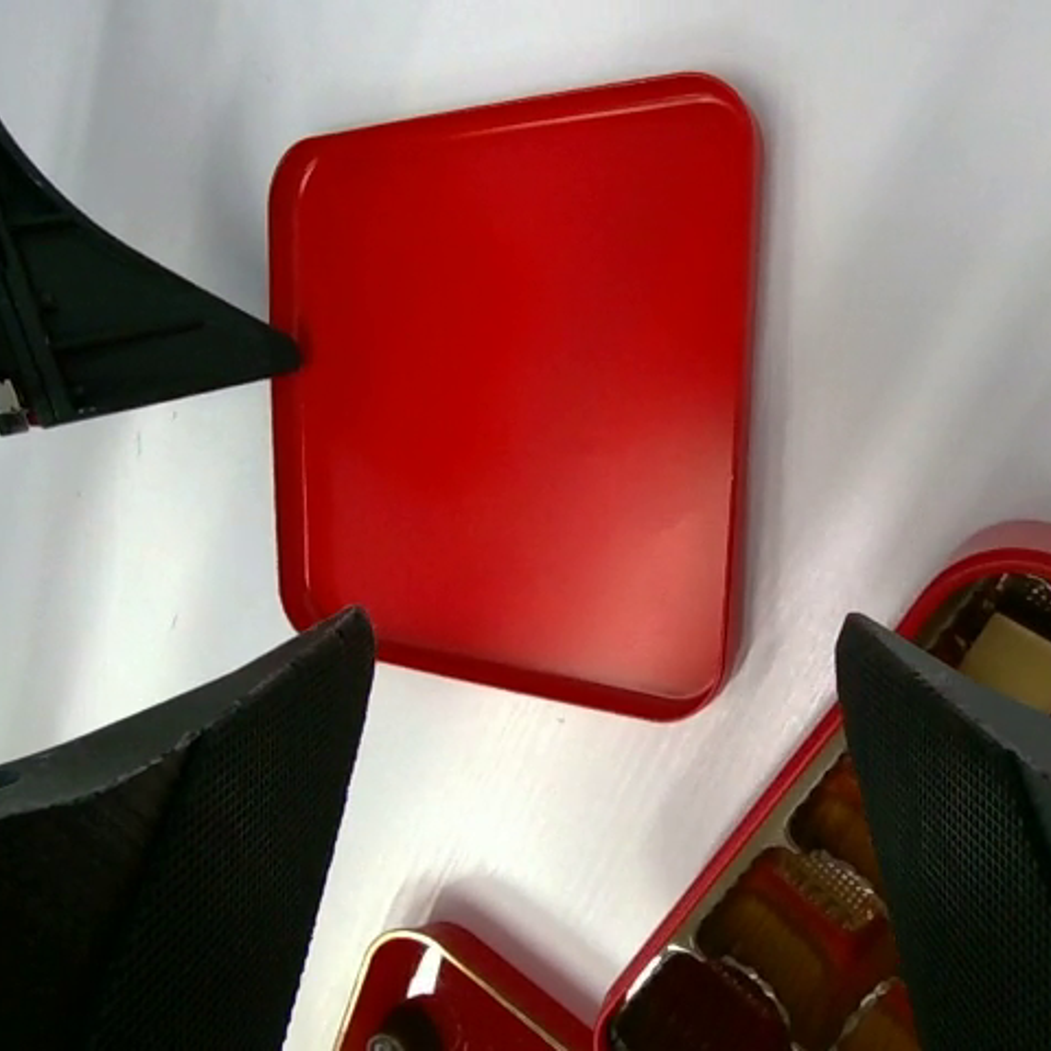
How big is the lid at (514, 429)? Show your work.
Actual size ~ 19.0 cm
Opposite edges: (514, 104), (514, 688)
Size in the image = 688 - 104 = 584 px
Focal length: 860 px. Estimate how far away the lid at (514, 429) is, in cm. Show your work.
Distance from the camera = focal length * actual size / size in the image = 860 * 19.0 / 584 = 28.0 cm
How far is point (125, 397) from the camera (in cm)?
28.4
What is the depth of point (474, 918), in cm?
32.0
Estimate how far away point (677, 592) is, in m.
0.262
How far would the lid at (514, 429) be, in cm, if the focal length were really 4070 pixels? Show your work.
Distance from the camera = focal length * actual size / size in the image = 4070 * 19.0 / 584 = 132.4 cm
